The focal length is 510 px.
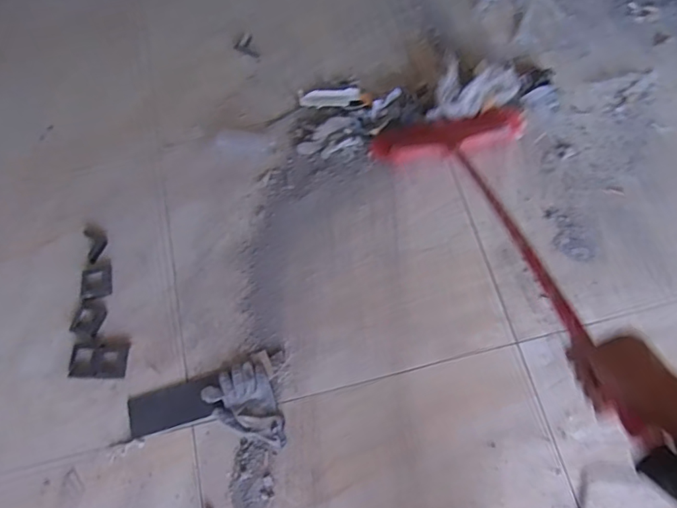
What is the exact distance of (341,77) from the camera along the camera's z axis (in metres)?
1.40

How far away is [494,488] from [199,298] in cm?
79.4

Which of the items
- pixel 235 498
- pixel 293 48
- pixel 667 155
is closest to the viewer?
pixel 235 498

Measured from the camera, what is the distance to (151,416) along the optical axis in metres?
1.16

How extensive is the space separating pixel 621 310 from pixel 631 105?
527 mm

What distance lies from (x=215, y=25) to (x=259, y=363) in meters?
0.94

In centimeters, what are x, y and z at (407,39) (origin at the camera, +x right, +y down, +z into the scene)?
(19.4, -60.1, 142.8)

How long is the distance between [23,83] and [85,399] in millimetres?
849

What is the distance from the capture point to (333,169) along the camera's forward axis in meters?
1.32

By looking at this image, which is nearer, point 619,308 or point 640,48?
point 619,308

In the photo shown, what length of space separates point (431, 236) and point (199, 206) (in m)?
0.59

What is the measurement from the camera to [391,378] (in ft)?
3.81

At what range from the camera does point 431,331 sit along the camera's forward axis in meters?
1.20

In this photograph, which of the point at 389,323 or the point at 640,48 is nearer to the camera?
the point at 389,323

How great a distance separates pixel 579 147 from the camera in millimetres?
1290

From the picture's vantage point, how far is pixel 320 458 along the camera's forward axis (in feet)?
3.69

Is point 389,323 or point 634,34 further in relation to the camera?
point 634,34

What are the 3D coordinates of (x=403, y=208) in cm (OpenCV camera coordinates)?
(16.5, -11.5, 128.9)

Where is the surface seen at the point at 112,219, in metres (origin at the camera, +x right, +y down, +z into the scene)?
(-0.578, -0.089, 1.301)

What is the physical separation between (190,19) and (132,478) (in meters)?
1.18

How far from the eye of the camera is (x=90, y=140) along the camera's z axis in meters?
1.36

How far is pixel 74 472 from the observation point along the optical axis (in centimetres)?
112.3

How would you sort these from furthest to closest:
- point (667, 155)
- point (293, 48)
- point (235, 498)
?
point (293, 48)
point (667, 155)
point (235, 498)
